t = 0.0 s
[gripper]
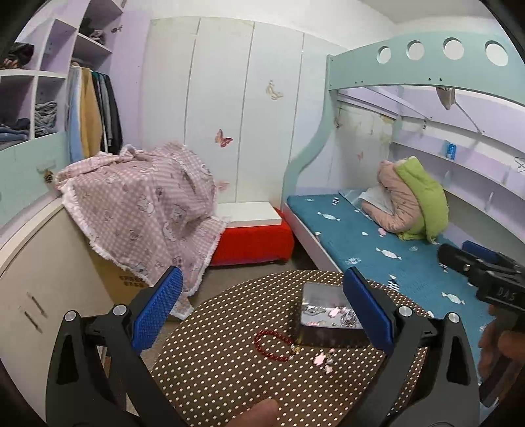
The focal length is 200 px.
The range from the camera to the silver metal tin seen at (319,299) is 13.5 inches.
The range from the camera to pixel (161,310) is 3.2 inches.
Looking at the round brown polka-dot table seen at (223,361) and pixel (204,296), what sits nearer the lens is the round brown polka-dot table seen at (223,361).
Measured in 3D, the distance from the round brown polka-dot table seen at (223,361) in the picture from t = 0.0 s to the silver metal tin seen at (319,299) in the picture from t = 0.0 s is 8.1 inches.
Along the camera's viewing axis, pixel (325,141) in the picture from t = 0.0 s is 59.4 inches out.
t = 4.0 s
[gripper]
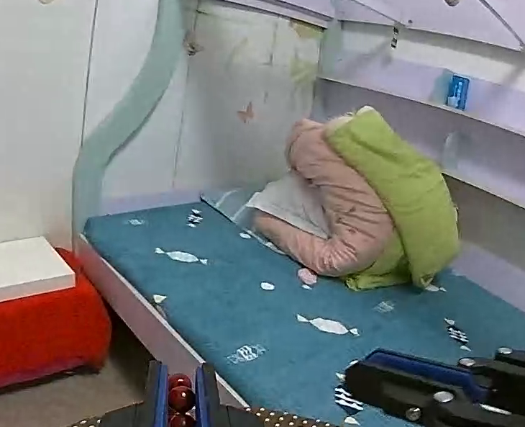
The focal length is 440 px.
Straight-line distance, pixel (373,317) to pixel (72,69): 47.6 inches.
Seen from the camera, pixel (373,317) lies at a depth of 48.9 inches.
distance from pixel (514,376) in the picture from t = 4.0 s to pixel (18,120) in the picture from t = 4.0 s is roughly 55.9 inches
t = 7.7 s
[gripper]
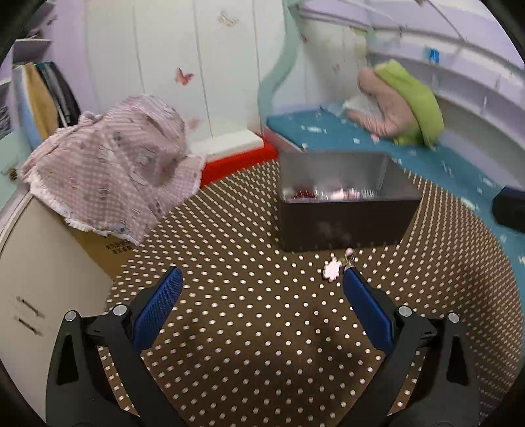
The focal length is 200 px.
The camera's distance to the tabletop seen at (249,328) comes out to 5.8 inches.
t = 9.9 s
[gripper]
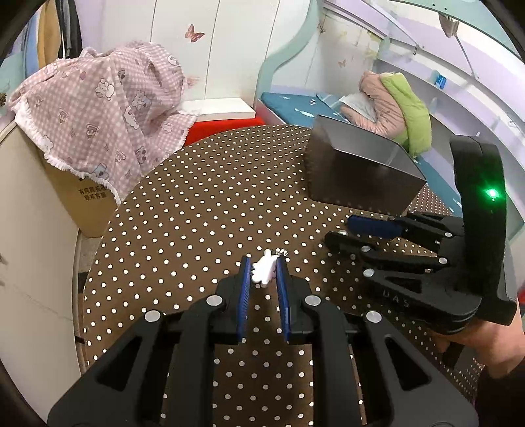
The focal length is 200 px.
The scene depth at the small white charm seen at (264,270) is 5.0 inches.
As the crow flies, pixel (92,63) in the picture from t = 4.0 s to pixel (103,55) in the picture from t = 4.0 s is 1.9 inches.
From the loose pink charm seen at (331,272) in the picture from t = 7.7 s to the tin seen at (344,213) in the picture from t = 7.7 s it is 2.2 inches.
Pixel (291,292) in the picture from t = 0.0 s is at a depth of 15.5 inches.
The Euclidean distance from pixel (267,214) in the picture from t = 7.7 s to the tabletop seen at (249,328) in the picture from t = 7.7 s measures 5.5 inches.
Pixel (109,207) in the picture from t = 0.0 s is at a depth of 24.1 inches.
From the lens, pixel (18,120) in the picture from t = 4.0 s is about 48.1 inches away.
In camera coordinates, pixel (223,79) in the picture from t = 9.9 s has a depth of 45.8 inches.
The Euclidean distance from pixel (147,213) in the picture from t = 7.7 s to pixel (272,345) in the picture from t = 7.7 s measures 26.8 inches.
